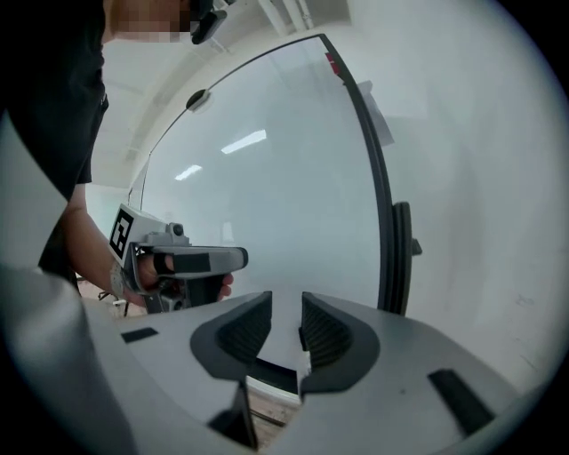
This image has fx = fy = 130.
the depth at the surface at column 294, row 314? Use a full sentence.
The estimated depth of the surface at column 294, row 314 from the camera is 213 millimetres.
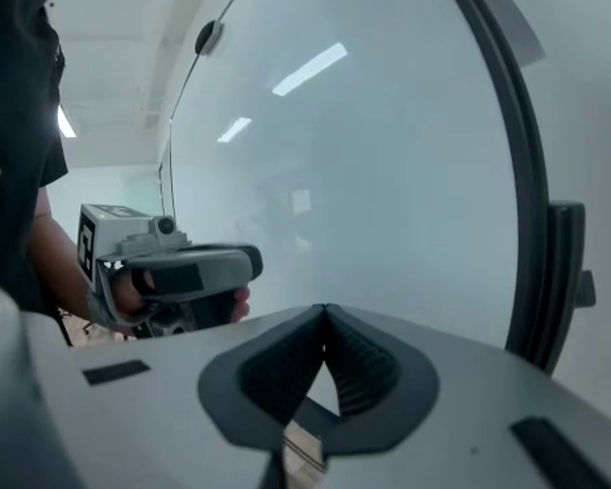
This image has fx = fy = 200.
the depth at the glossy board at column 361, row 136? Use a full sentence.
The estimated depth of the glossy board at column 361, row 136 from the camera is 155 millimetres.
